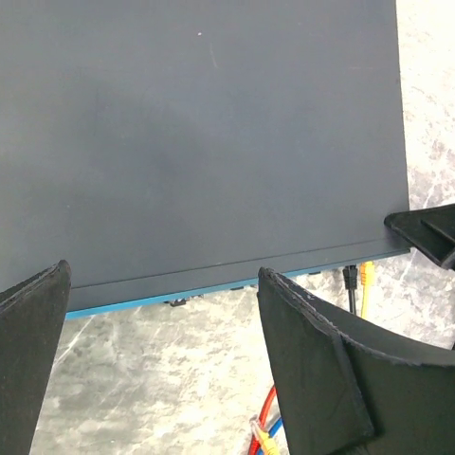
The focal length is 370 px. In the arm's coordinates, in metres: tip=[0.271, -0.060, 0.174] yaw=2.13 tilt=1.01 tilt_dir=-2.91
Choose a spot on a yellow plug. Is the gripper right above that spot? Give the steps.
Yellow plug: pixel (367, 269)
Going straight down, the gripper lands at: (89, 262)
Error right in the image ≈ 0.301 m
Error up in the image ≈ -0.010 m
Image right, in the arm's axes = (cos(yaw), sin(yaw)) = (cos(2.13), sin(2.13)) = (-0.531, 0.848)
Image up, in the arm's axes = (-sin(yaw), cos(yaw)) = (-0.848, -0.531)
Move = error right × image right + error up × image up = 0.301 × (-0.531, 0.848) + (-0.010) × (-0.848, -0.531) = (-0.151, 0.261) m
New position = tip + move = (0.271, -0.060) + (-0.151, 0.261) = (0.120, 0.201) m
Length of the move = √((-0.151)² + 0.261²) = 0.302 m
Lined up (within 0.02 m)? 0.302 ≥ 0.02, so no
